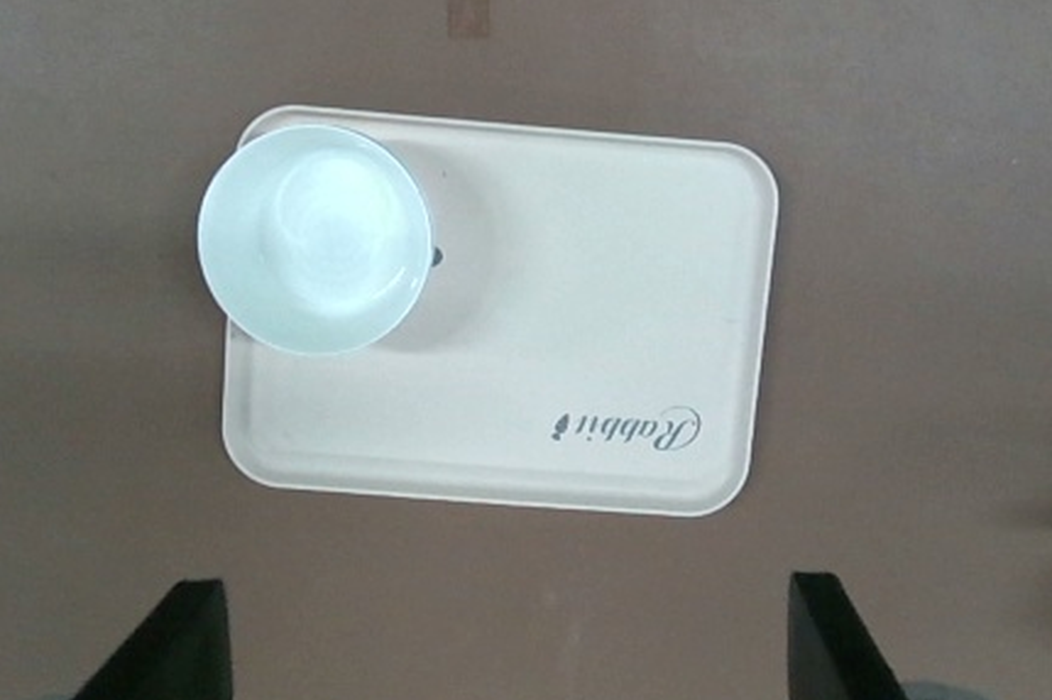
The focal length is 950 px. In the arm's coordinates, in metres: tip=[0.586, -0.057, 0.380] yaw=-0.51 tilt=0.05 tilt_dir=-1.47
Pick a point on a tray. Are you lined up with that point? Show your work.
Tray: at (573, 365)
Going straight down, the gripper lands at: (538, 260)
Gap right in the picture ≈ 0.019 m
Gap up in the picture ≈ -0.063 m
Picture right, in the arm's axes = (cos(yaw), sin(yaw)) = (cos(-0.51), sin(-0.51)) = (0.873, -0.488)
Picture up, in the arm's axes = (-sin(yaw), cos(yaw)) = (0.488, 0.873)
Move = gap right × picture right + gap up × picture up = 0.019 × (0.873, -0.488) + (-0.063) × (0.488, 0.873) = (-0.014, -0.064) m
Target = tip + move = (0.586, -0.057) + (-0.014, -0.064) = (0.572, -0.121) m
Length of the move = √((-0.014)² + (-0.064)²) = 0.066 m
Lined up (within 0.02 m)? 0.066 ≥ 0.02, so no
